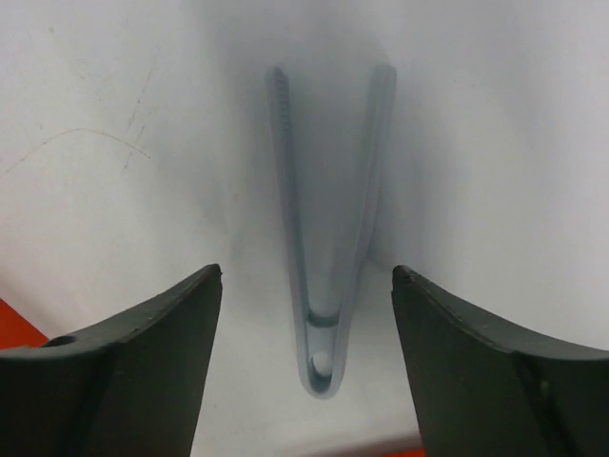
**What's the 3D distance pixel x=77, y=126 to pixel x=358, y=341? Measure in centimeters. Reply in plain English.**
The distance is about 15.8 centimeters.

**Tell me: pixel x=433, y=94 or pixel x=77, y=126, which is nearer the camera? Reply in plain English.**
Pretty sure it's pixel x=433, y=94.

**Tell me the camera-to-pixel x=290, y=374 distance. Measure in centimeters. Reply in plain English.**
Estimated at 17.7 centimeters.

